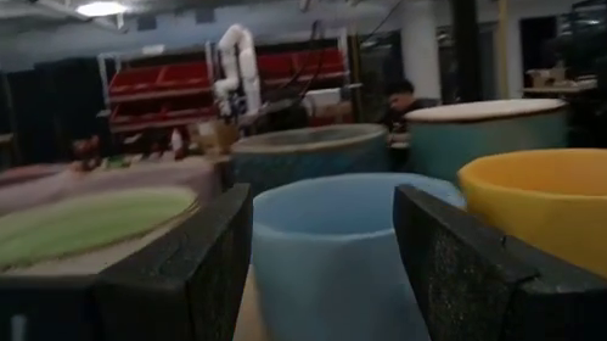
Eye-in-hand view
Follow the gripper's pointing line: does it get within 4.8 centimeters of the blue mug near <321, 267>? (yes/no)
Yes

